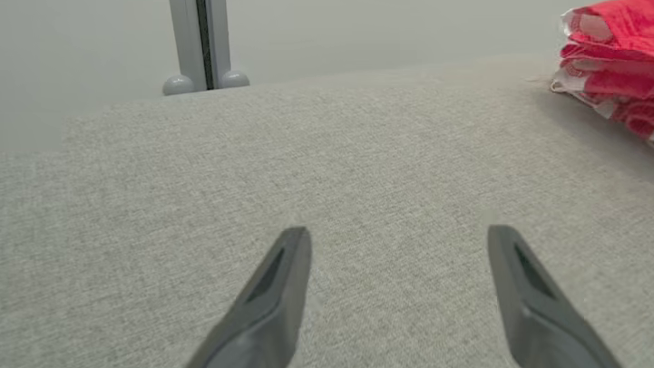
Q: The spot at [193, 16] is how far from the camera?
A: 611 mm
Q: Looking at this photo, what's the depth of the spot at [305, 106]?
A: 313 mm
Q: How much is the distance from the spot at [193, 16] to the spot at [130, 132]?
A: 384 mm
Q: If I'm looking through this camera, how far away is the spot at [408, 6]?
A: 720 mm
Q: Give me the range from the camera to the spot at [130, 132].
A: 278 mm
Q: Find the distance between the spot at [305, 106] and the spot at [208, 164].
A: 94 mm
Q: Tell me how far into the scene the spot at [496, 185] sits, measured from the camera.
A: 231 mm
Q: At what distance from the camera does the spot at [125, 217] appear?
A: 206 mm
